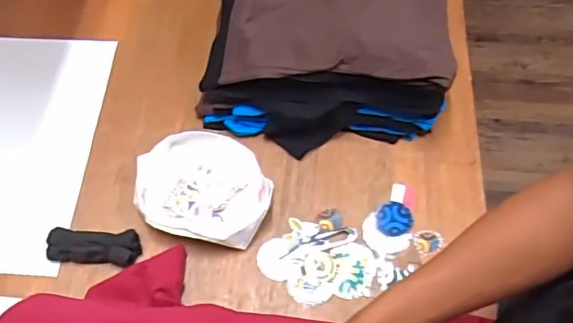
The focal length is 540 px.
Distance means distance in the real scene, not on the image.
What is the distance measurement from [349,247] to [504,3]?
5.384ft

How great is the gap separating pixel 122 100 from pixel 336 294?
0.465m

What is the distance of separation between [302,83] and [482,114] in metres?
1.216

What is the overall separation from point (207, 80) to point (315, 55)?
18.2 centimetres

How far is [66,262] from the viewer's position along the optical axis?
2.514ft

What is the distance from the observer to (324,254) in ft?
2.525

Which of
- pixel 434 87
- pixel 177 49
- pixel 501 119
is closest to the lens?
pixel 434 87

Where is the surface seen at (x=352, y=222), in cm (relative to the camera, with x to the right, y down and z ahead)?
(9.7, 9.0, 79.5)

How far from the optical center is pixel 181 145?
2.696 feet

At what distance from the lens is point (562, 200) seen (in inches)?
18.20

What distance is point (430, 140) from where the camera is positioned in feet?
2.822

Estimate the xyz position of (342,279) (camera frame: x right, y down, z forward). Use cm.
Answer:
(7.8, 16.5, 75.8)

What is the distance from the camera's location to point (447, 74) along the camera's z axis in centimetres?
74.5

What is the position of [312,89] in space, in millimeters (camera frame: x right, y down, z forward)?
(38, -106, 787)

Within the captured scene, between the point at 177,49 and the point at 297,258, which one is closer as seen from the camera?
the point at 297,258

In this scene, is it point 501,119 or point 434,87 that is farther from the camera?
point 501,119

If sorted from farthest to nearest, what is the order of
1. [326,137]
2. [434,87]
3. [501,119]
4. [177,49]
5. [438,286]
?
[501,119] → [177,49] → [326,137] → [434,87] → [438,286]

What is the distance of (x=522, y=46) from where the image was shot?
6.475ft

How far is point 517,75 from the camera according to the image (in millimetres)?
1895

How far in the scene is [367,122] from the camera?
835 mm

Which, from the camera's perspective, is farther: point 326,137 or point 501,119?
point 501,119

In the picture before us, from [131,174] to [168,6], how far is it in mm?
342

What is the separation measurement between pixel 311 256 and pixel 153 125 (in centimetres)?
33.4
